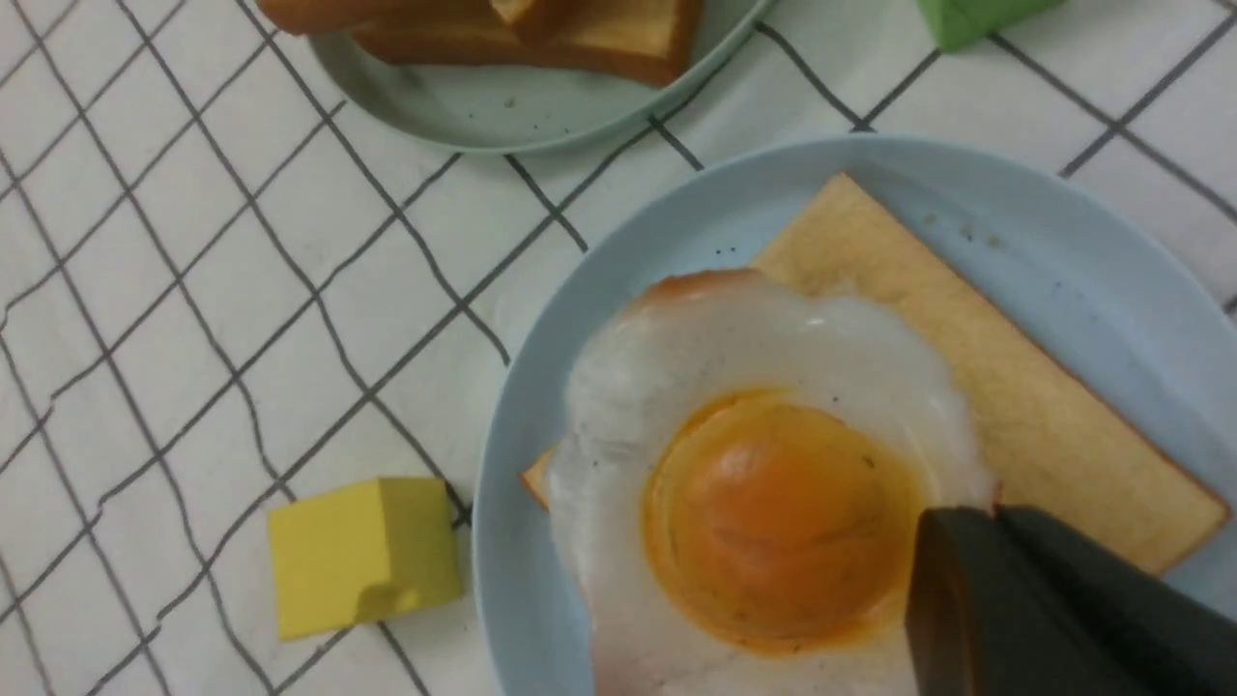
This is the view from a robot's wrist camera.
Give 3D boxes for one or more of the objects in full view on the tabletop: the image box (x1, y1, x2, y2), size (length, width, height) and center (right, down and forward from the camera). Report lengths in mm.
- yellow cube: [268, 478, 463, 640], [41, 36, 35], [-71, 61, 257] mm

